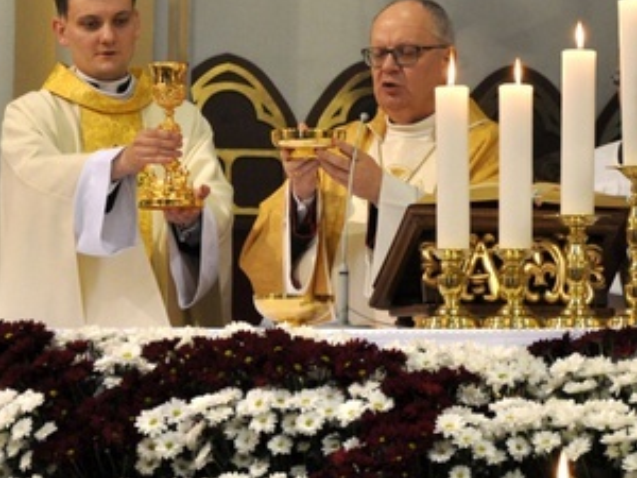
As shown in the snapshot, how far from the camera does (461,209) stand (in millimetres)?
7745

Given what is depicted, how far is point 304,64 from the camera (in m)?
17.2

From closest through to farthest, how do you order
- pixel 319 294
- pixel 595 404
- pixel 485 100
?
pixel 595 404 < pixel 319 294 < pixel 485 100

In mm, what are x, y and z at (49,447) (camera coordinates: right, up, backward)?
(-460, -356, -6961)

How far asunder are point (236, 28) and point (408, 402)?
10151 mm

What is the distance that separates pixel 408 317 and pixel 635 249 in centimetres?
125

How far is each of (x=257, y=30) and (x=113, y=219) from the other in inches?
290

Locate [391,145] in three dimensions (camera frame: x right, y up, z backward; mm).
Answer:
(194, 248, -10761)

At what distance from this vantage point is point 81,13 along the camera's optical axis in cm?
1046

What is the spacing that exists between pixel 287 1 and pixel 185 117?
5913 millimetres

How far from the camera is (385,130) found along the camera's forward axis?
10915 millimetres

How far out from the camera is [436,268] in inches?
328

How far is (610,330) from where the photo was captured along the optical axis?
7656mm

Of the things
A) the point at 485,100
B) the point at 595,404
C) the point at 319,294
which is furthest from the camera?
the point at 485,100

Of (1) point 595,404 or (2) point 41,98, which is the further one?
(2) point 41,98

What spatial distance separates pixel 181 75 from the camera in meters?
8.71

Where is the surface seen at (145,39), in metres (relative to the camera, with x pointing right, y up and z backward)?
(-0.69, 0.80, -16.22)

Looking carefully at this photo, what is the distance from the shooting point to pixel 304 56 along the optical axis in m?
17.2

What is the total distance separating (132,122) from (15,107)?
1.37 ft

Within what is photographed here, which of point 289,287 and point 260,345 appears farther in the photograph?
point 289,287

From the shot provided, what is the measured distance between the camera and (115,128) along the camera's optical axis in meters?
11.0

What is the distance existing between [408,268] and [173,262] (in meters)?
1.87

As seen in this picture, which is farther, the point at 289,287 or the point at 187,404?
the point at 289,287
